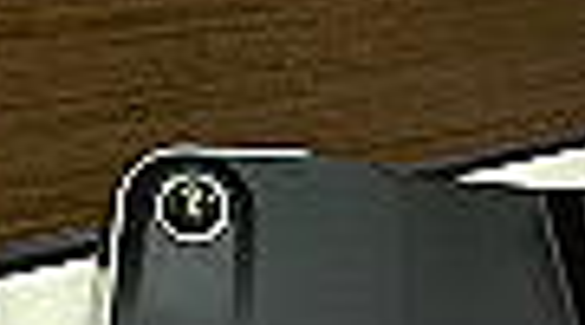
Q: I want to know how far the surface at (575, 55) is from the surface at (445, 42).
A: Roughly 23.4cm
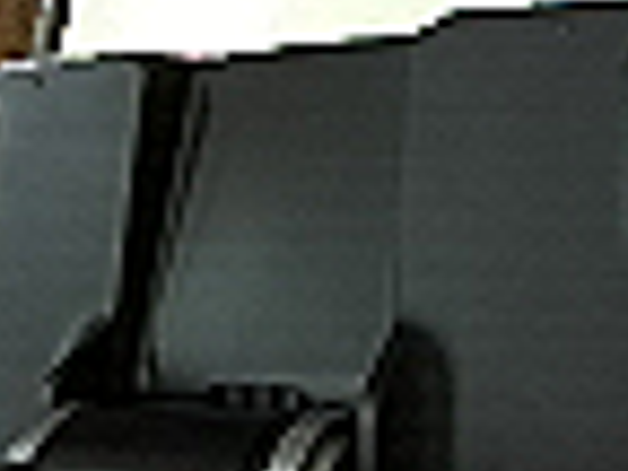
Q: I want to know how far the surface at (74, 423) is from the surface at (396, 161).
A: Roughly 22.8cm
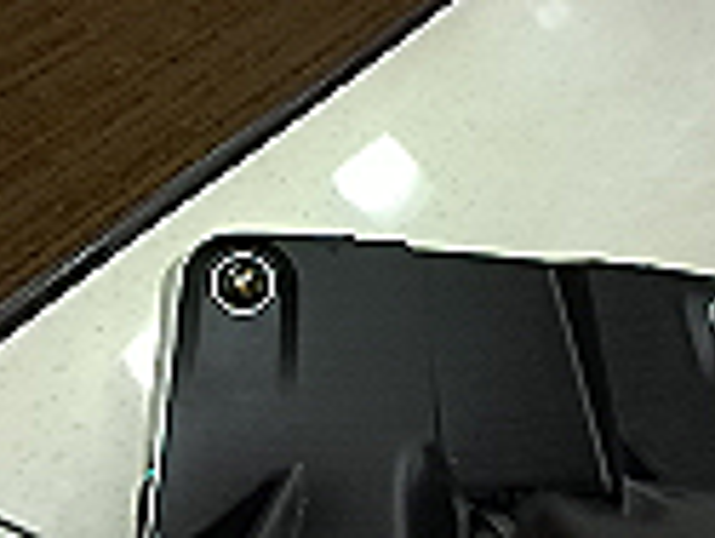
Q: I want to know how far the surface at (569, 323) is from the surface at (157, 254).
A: Roughly 53.3cm
